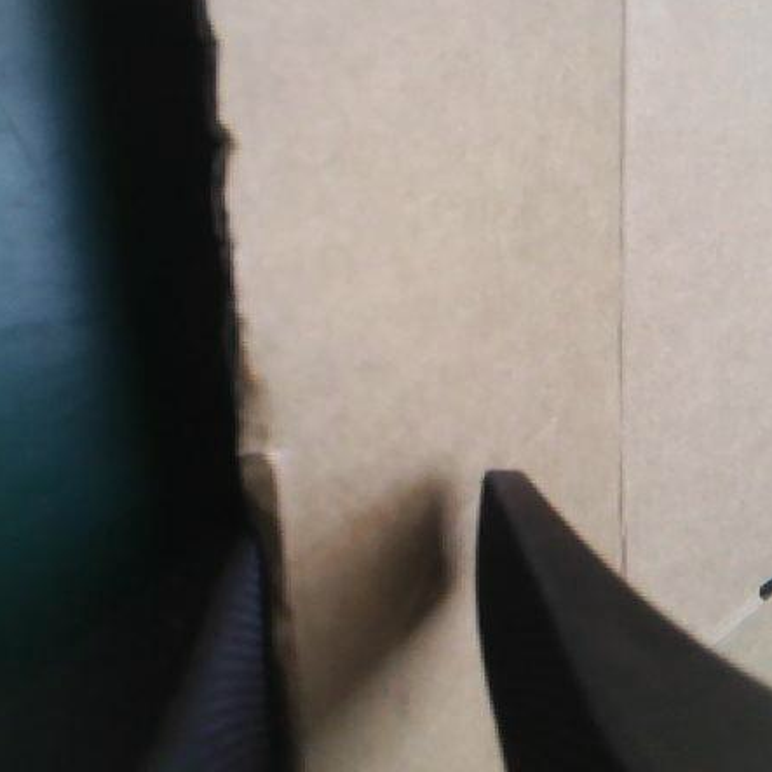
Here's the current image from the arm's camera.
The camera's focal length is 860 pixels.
How much more forward travel do the fingers need to be level with the box at column 417, row 199? Use inches. Return JSON.
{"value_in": 0.8}

Sideways, where's the box at column 417, row 199 compared to the fingertips? Use inches. Return JSON. Use signs: + is right.
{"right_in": 0.2}

